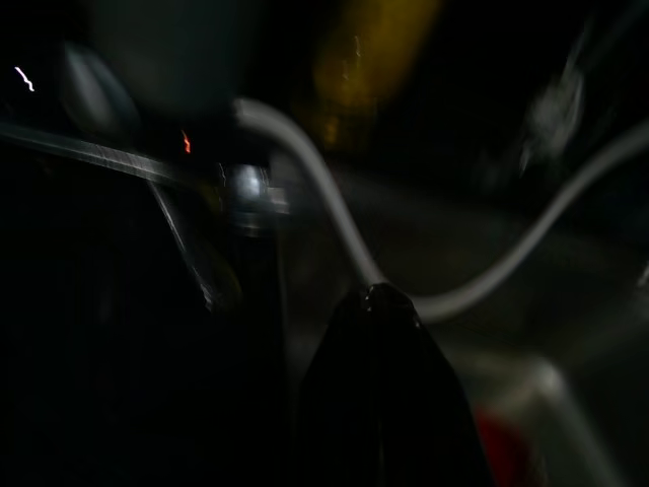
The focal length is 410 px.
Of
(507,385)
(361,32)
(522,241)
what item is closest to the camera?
(361,32)

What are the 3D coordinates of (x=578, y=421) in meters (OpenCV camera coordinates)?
(0.326, 0.235, 0.541)

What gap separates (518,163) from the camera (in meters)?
0.430

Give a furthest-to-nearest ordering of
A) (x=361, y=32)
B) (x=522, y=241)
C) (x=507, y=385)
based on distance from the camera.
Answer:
(x=507, y=385), (x=522, y=241), (x=361, y=32)

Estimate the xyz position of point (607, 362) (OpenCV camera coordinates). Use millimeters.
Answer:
(350, 151, 518)

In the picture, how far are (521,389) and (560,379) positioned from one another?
0.180 feet

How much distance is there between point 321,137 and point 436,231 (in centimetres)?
14.9

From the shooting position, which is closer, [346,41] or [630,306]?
[346,41]

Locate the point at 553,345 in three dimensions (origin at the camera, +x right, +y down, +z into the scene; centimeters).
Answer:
(30.5, 14.0, 56.2)

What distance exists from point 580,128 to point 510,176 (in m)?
0.079

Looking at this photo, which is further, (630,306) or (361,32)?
(630,306)

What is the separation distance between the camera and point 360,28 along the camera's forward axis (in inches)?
12.75

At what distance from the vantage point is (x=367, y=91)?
13.91 inches

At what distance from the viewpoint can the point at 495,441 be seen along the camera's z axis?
0.440 m

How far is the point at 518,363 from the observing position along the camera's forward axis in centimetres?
57.9

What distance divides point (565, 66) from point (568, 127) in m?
0.061

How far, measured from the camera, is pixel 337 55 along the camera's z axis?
33.6 centimetres

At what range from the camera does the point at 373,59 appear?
1.105 ft

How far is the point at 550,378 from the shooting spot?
0.580 meters

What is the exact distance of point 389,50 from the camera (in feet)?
1.089

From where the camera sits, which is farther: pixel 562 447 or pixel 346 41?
pixel 562 447

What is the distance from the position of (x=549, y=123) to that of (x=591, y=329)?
0.288 metres

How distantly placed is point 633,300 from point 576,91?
0.264 meters
